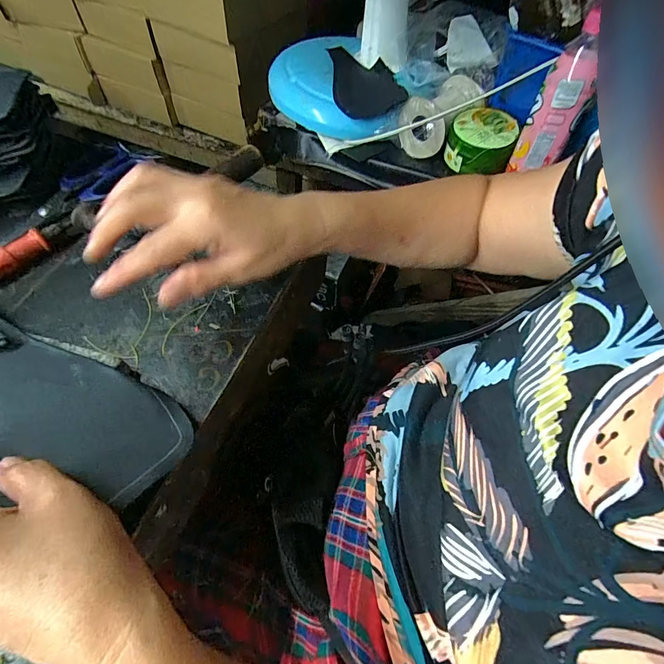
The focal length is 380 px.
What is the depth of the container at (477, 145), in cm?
59.0
